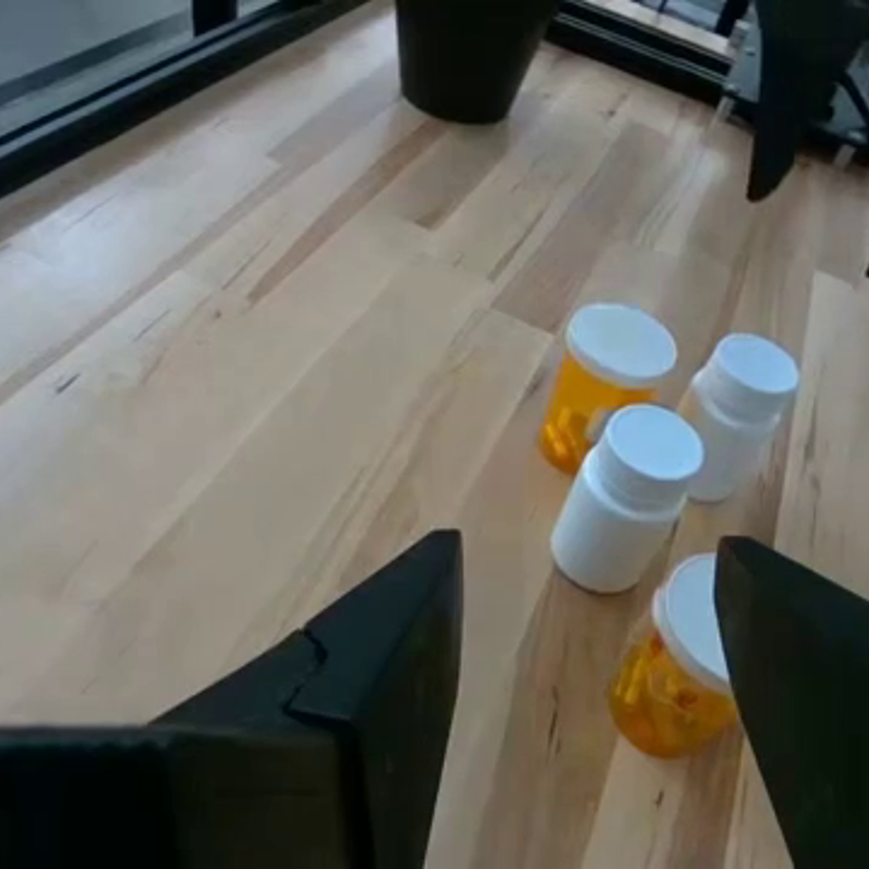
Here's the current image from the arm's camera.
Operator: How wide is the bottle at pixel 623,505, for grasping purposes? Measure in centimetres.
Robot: 3.9 cm
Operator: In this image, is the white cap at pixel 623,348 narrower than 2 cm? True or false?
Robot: false
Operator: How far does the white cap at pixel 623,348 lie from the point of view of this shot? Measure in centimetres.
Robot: 31.4 cm
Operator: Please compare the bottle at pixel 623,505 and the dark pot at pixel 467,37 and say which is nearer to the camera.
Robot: the bottle
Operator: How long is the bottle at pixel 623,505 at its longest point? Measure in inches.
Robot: 3.0 in
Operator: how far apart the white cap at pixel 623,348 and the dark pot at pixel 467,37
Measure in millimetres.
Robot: 300 mm
